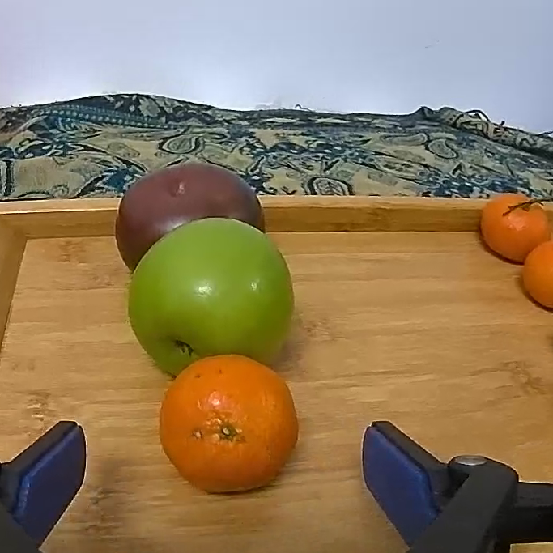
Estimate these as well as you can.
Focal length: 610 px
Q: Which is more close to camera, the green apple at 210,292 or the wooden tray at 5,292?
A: the green apple
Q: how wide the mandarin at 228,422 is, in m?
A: 0.041m
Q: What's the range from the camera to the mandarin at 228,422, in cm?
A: 16.4cm
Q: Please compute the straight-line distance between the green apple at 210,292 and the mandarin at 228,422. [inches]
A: 1.8in
